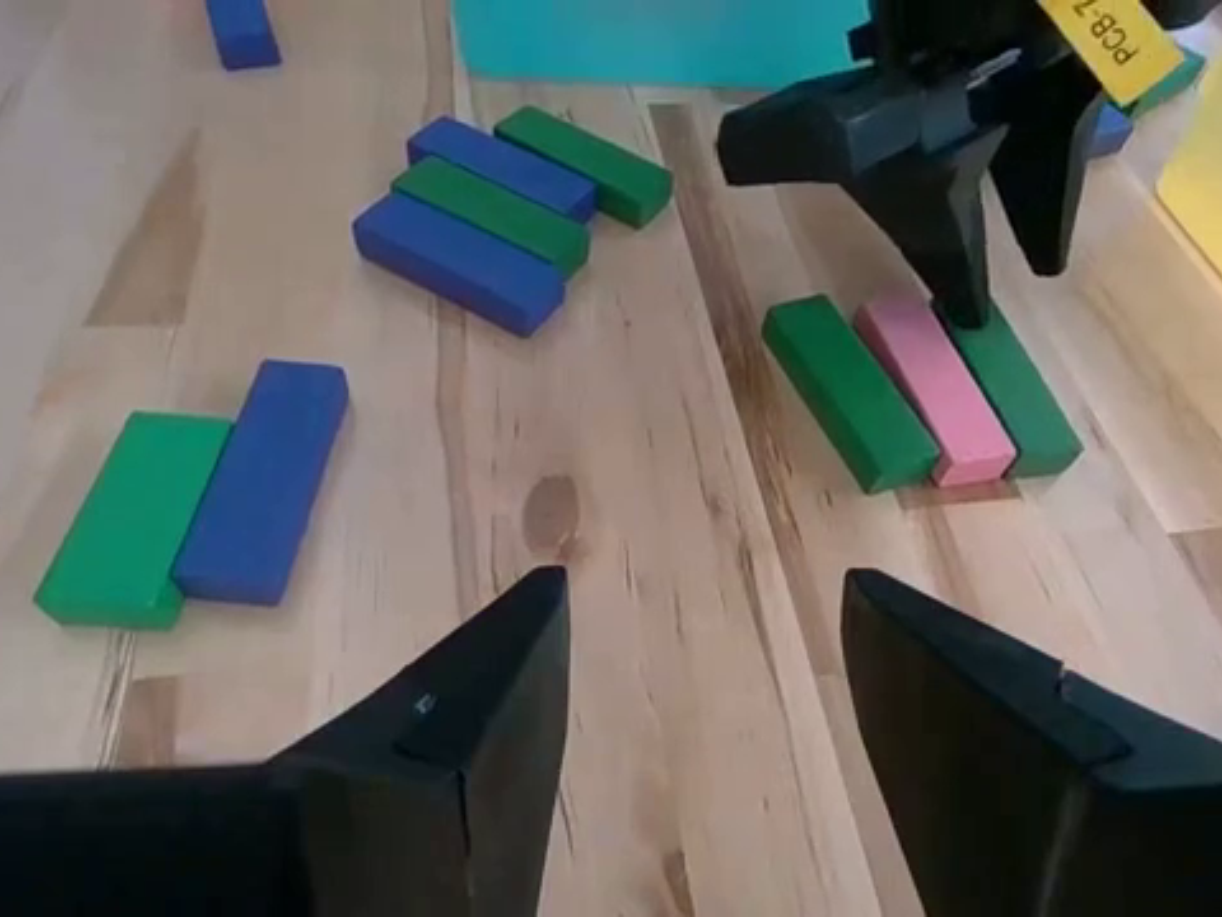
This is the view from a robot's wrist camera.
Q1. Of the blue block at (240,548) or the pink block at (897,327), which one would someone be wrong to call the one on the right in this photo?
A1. The blue block.

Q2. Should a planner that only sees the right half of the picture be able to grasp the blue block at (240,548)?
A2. No.

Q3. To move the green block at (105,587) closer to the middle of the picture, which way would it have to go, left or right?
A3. Right.

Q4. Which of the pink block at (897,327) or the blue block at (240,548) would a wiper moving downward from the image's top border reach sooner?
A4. The pink block.

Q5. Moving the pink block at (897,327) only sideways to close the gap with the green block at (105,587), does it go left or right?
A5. Left.

